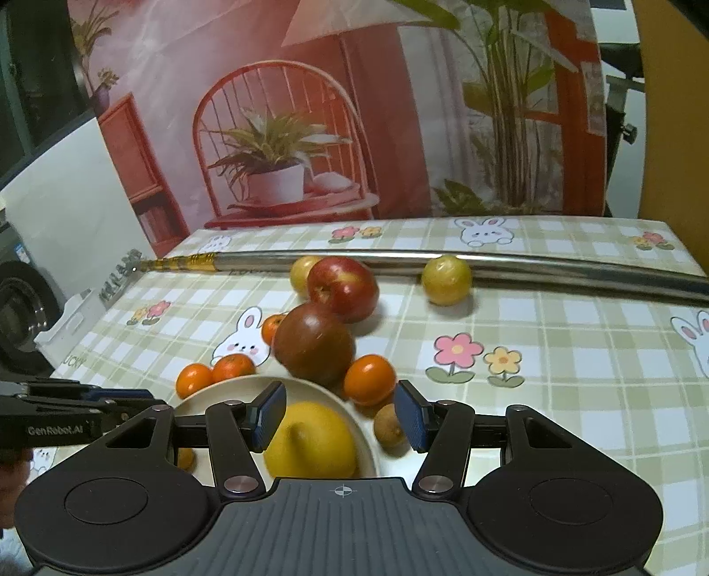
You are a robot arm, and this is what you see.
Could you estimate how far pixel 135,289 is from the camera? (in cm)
About 56.0 centimetres.
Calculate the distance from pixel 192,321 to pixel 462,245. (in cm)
About 36.9 centimetres.
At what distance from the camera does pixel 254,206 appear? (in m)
About 0.787 metres.
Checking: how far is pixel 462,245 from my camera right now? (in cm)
About 39.7 centimetres.
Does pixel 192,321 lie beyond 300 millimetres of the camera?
Yes.
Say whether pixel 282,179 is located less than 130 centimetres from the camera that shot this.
Yes.
